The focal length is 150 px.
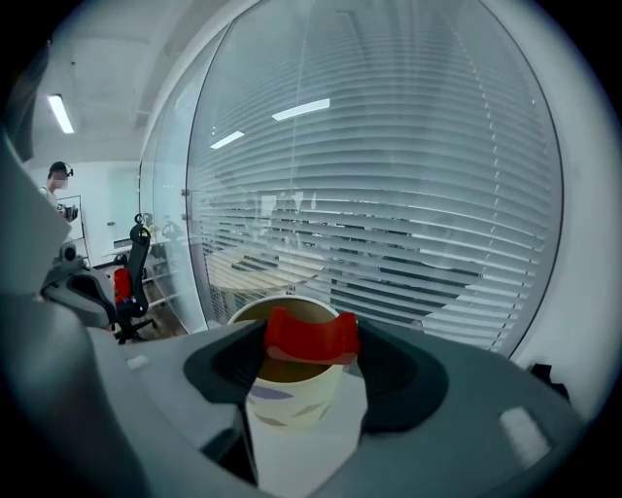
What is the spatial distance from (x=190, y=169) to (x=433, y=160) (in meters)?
0.80

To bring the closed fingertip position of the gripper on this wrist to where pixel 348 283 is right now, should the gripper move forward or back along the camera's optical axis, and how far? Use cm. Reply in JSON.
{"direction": "forward", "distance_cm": 18.4}

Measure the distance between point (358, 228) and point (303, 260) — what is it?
139mm

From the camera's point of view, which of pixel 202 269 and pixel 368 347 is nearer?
pixel 368 347

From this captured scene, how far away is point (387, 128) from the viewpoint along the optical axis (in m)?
0.20

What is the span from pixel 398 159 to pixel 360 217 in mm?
124

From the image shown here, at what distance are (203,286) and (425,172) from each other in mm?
857

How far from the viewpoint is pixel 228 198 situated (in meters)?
0.40

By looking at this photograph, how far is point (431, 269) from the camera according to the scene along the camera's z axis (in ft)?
0.71

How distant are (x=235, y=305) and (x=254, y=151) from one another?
52.1cm

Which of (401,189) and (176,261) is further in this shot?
(176,261)

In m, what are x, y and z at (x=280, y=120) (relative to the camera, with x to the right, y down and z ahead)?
(-0.077, -0.303, 0.278)

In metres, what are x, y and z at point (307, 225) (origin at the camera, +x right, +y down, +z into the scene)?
(-0.012, -0.049, 0.306)

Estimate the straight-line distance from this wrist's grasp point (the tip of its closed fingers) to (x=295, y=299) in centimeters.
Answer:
18.2

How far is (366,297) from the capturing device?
278mm

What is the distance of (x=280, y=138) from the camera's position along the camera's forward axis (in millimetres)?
288

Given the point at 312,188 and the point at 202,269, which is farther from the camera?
the point at 202,269

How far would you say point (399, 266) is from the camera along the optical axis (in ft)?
0.79

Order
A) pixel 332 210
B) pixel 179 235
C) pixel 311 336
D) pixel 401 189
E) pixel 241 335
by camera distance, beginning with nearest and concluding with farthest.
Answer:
1. pixel 241 335
2. pixel 311 336
3. pixel 401 189
4. pixel 332 210
5. pixel 179 235

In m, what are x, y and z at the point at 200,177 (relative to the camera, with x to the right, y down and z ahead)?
(-0.427, -0.269, 0.445)

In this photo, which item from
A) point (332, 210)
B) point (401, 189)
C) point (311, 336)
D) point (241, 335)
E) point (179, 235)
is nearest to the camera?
point (241, 335)

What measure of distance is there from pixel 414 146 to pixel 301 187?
226mm

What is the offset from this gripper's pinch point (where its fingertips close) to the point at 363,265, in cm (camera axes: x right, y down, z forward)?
(10.4, -2.1, 16.4)

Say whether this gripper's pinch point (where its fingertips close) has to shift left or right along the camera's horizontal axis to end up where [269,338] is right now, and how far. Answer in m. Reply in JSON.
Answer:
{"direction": "left", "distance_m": 0.018}

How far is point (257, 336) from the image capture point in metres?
0.07

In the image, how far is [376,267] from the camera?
260mm

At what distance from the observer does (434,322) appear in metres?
0.22
